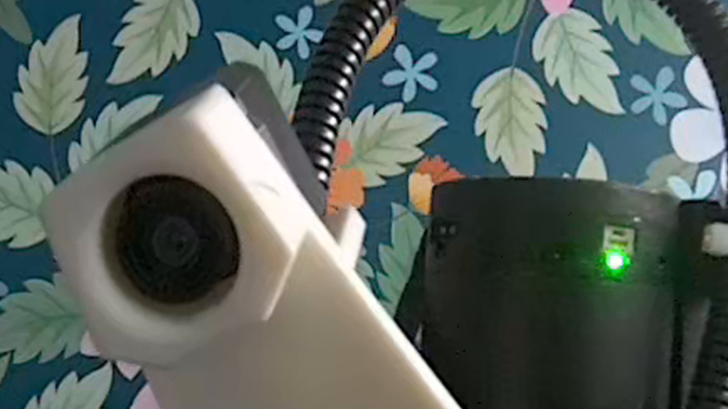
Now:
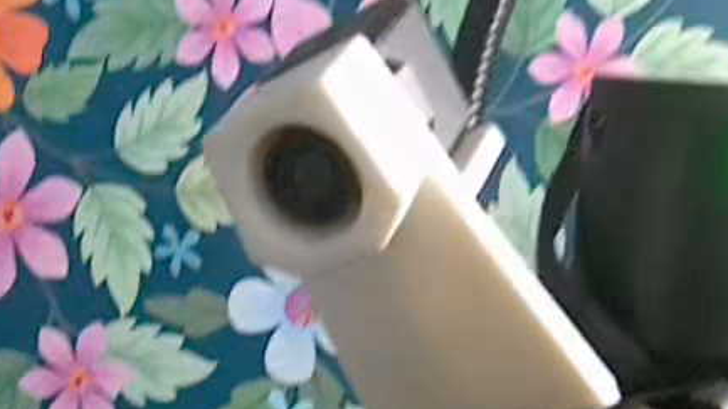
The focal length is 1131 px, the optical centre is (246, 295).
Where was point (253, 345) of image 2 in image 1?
out of view
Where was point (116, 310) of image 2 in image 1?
out of view
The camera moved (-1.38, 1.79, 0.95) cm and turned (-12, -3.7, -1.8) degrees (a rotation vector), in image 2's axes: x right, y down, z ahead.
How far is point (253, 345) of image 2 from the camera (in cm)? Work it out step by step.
Match in image 1: out of view, so can't triangulate
Depth by eye ≈ 69.7 cm
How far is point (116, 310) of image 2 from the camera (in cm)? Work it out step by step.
Match in image 1: out of view, so can't triangulate
Depth by eye ≈ 70.1 cm
